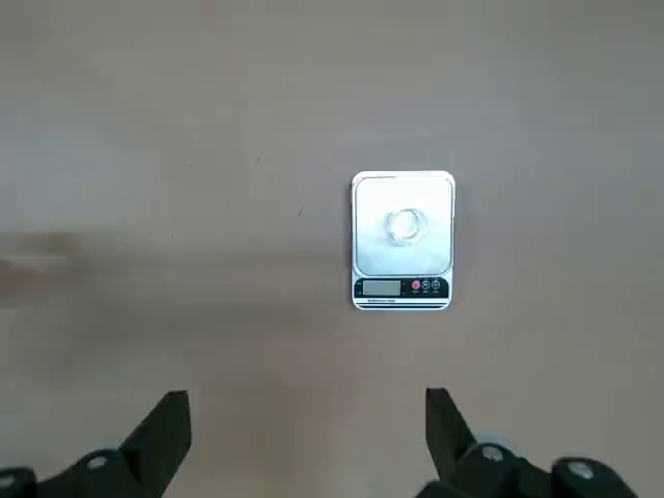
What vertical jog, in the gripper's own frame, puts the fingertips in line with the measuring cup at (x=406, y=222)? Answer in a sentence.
The TCP, moving up or down in the gripper frame to center on the measuring cup at (x=406, y=222), needs to go 4.6 cm up.

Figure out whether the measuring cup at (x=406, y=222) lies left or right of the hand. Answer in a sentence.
For alignment with the measuring cup at (x=406, y=222), the direction of travel is right.

